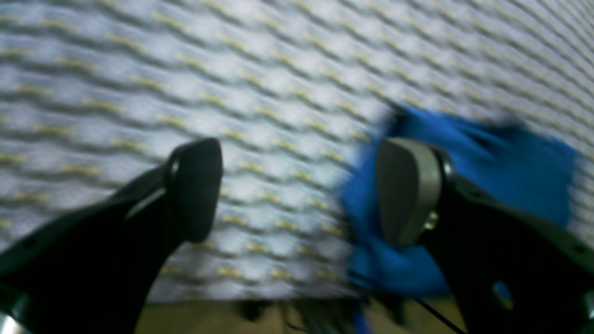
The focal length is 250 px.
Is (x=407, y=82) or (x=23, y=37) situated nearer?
(x=23, y=37)

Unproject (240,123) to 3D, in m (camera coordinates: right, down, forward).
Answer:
(-0.042, -0.031, 0.172)

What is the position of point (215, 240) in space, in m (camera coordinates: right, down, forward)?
(-0.059, 0.049, 0.173)

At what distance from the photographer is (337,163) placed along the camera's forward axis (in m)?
0.194

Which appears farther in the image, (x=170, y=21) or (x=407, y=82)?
(x=407, y=82)

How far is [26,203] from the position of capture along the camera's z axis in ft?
0.467

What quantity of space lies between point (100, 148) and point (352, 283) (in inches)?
7.92

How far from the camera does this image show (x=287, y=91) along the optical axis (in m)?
0.180

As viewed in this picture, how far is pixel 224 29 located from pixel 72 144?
117 mm

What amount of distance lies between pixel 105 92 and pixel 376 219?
0.656 ft

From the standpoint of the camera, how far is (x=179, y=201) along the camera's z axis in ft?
0.243

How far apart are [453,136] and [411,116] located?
0.138ft

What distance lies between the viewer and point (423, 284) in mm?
189

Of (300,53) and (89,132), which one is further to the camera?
(300,53)

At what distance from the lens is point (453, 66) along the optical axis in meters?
0.217

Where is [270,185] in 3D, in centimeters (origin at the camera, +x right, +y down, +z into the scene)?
(-2.3, 1.2, 18.1)

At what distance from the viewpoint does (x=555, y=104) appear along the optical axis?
25.6cm

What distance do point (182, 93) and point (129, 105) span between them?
31 millimetres

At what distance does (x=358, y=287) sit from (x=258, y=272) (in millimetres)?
84

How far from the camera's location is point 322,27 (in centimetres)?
18.3

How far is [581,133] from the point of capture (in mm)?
273
